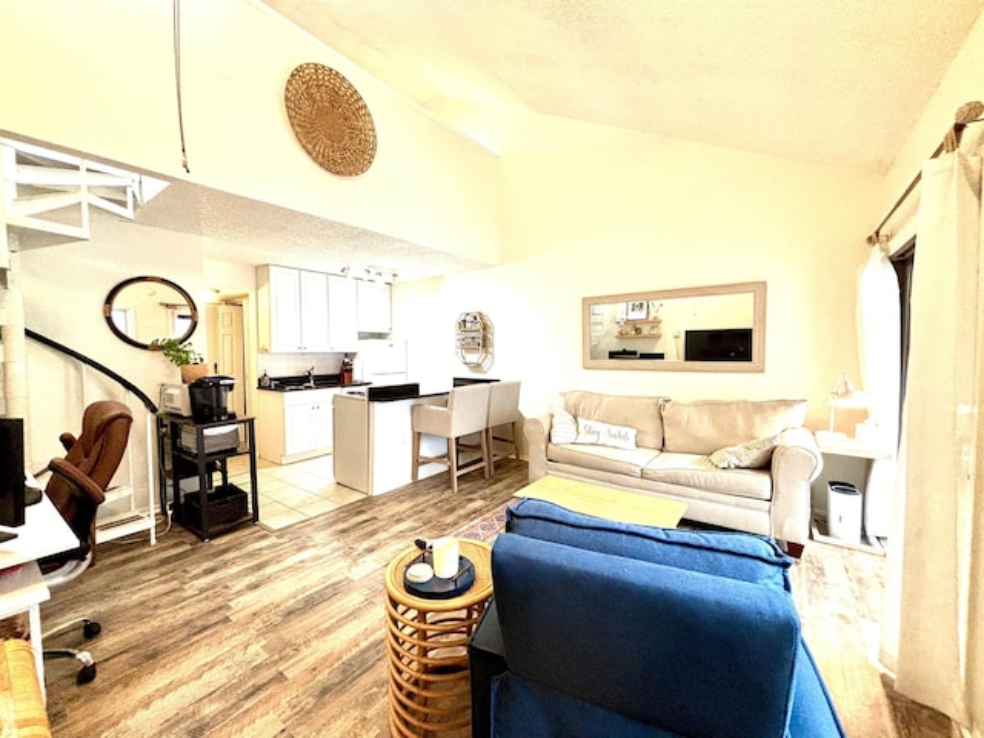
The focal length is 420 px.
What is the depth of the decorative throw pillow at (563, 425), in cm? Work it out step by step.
Endpoints: (559, 406), (559, 444)
Real size ≈ 34.0 cm
Apparent size = 444 - 406 = 38 px
Depth = focal length · real size / apparent size = 420 · 34.0 / 38 = 375.8 cm
